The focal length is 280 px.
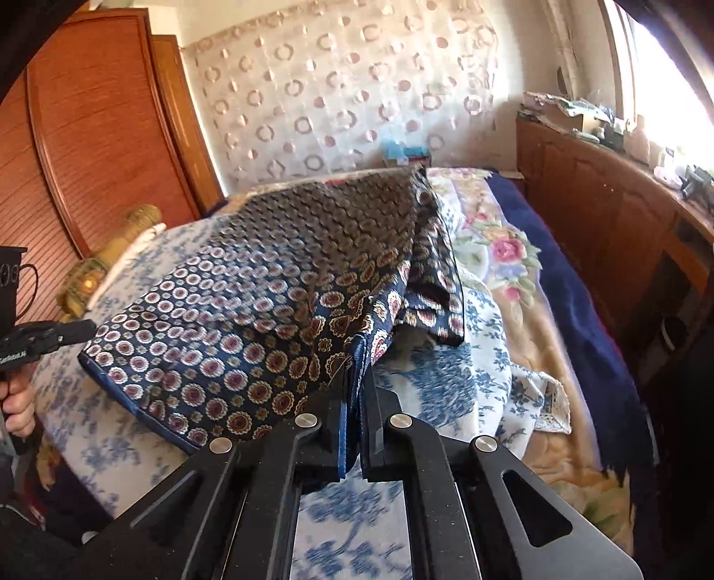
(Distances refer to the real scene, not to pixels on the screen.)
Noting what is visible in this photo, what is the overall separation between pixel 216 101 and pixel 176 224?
1351mm

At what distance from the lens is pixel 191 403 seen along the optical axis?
157 millimetres

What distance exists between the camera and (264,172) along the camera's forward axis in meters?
2.104

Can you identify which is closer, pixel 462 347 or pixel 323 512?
pixel 323 512

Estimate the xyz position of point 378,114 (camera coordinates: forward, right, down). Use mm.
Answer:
(1682, 214, -1325)

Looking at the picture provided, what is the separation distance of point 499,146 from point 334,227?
80.75 inches

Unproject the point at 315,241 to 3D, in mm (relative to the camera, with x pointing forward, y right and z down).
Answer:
(290, -36, -59)

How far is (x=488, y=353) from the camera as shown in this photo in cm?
39.6

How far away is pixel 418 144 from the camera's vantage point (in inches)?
69.93

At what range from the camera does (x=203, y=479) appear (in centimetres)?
5.3

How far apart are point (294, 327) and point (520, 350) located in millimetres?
443

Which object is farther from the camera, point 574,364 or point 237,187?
point 237,187

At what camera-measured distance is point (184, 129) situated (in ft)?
5.405

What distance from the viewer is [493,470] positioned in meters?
0.054

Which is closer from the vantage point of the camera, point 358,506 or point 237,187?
point 358,506

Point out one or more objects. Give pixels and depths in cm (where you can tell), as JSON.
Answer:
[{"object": "wooden cabinet", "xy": [601, 214]}, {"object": "rose-print blanket", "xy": [504, 250], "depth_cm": 68.7}, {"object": "wooden wardrobe", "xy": [90, 134]}, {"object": "dark blue blanket", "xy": [576, 303], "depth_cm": 47.4}]

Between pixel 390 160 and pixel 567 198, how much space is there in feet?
3.923

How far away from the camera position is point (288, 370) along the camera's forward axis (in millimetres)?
175
